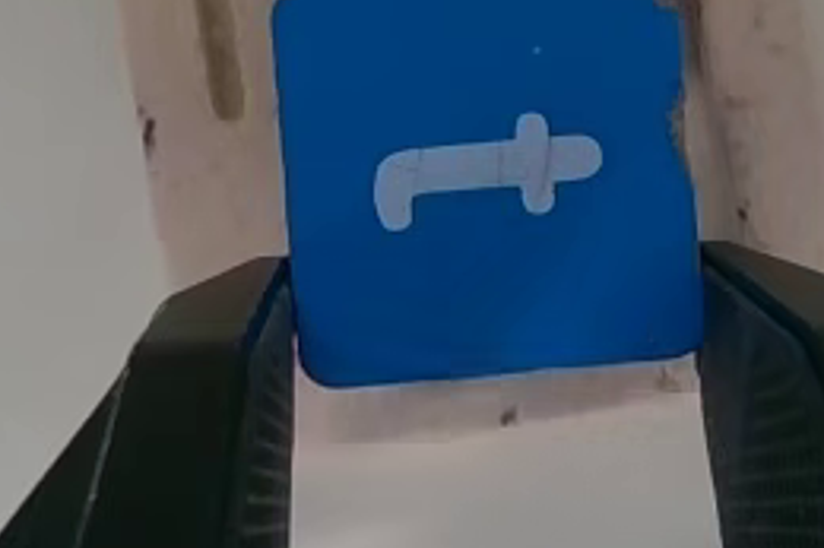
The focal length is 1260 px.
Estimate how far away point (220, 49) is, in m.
0.118
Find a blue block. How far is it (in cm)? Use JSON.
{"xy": [489, 175], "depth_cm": 9.4}
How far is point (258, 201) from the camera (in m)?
0.117
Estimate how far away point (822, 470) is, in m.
0.070
